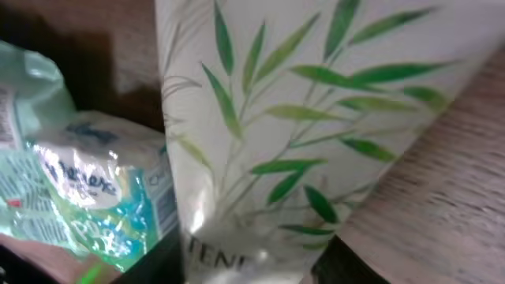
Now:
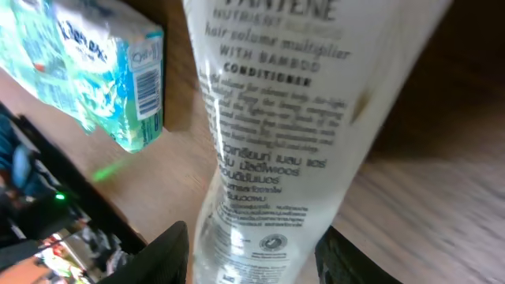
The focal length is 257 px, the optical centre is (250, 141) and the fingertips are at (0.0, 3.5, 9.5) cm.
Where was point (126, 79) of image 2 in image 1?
[144, 209]
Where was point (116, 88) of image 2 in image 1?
[130, 221]
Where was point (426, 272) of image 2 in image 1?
out of view
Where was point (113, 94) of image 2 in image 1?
[127, 228]
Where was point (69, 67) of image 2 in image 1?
[62, 206]
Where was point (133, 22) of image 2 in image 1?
[141, 140]
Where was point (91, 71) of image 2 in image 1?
[94, 208]
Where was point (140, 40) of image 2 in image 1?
[155, 159]
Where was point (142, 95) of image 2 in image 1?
[163, 217]
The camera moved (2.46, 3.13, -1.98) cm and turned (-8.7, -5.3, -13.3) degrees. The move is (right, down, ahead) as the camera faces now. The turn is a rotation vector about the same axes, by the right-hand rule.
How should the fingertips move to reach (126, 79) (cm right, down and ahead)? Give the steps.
In image 1: (144, 209)
Lens distortion: small
Without the rotation = (144, 209) rotated by (8.7, 5.3, 13.3) degrees = (165, 145)
Parallax in y = 145 - 79 = 66 px
Pixels from centre = 145 - 141 = 4 px
Depth = (focal length * move down - pixels from centre * move ahead) / parallax = (257 * 3.13 - 4 * (-1.98)) / 66 = (804.41 - (-7.92)) / 66 = 812.33 / 66 = 12.3 cm
Right of the camera = (x - centre x) * depth / focal length = (126 - 250) * 12.3 / 257 = -5.9 cm
Down from the camera = (y - centre y) * depth / focal length = (79 - 141) * 12.3 / 257 = -3.0 cm
From the fingertips = (right, down, depth) - fingertips = (-5.9, -3.0, 12.3) - (0.0, 3.5, 9.5) = (-5.9, -6.5, 2.8) cm
Between the fingers? no
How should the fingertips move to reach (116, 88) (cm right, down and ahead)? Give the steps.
In image 1: (130, 221)
Lens distortion: small
Without the rotation = (130, 221) rotated by (8.7, 5.3, 13.3) degrees = (151, 153)
Parallax in y = 153 - 88 = 65 px
Pixels from centre = 153 - 141 = 12 px
Depth = (focal length * move down - pixels from centre * move ahead) / parallax = (257 * 3.13 - 12 * (-1.98)) / 65 = (804.41 - (-23.76)) / 65 = 828.17 / 65 = 12.7 cm
Right of the camera = (x - centre x) * depth / focal length = (116 - 250) * 12.7 / 257 = -6.6 cm
Down from the camera = (y - centre y) * depth / focal length = (88 - 141) * 12.7 / 257 = -2.6 cm
From the fingertips = (right, down, depth) - fingertips = (-6.6, -2.6, 12.7) - (0.0, 3.5, 9.5) = (-6.6, -6.1, 3.2) cm
Between the fingers? no
